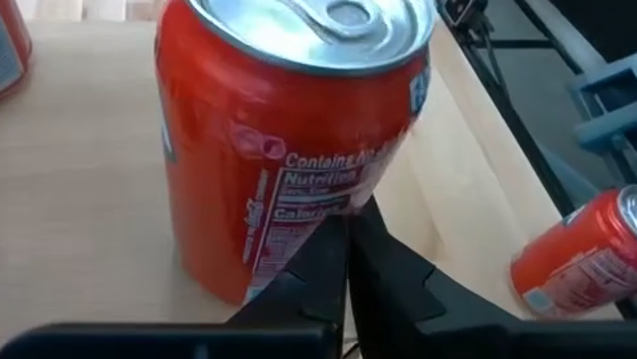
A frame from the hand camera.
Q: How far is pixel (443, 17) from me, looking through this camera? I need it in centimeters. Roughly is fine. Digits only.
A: 58
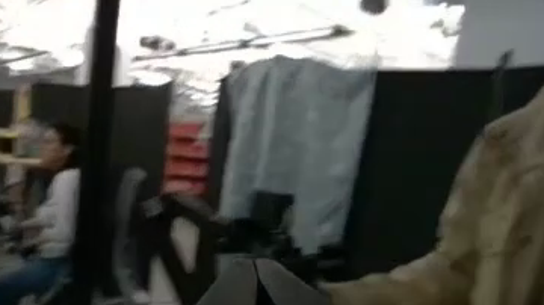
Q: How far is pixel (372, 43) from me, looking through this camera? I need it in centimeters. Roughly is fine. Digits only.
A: 351
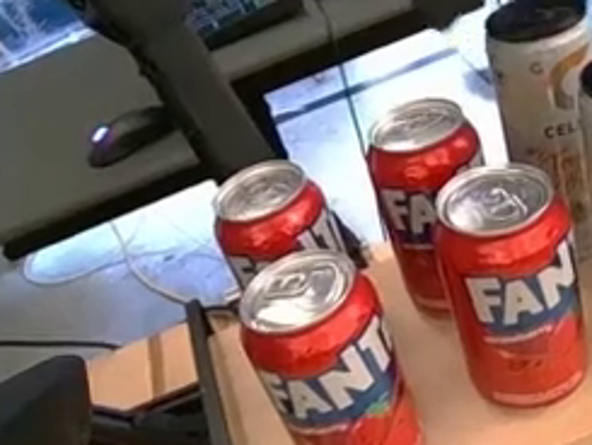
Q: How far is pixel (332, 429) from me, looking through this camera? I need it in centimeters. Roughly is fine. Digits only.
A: 36
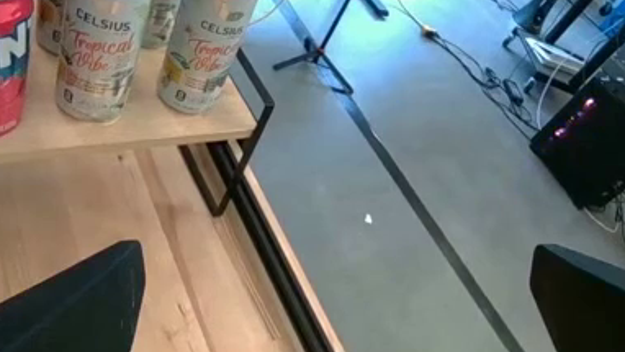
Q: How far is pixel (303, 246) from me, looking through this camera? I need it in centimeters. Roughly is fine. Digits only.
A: 180
